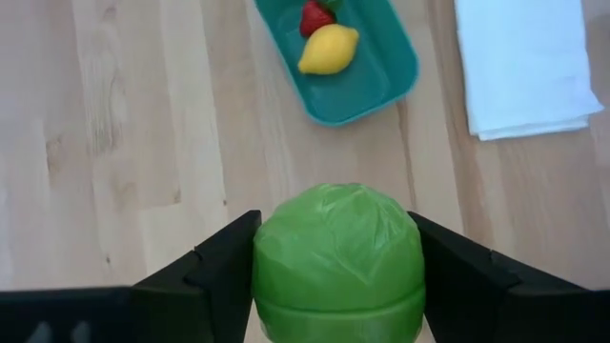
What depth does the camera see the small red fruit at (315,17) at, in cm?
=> 28.9 cm
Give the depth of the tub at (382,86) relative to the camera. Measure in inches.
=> 12.2 in
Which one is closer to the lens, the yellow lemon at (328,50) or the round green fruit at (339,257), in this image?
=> the round green fruit
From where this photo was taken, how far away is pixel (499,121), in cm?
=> 29.0 cm
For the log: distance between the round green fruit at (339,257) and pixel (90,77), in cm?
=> 37.4 cm
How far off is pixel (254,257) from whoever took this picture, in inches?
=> 3.3 in
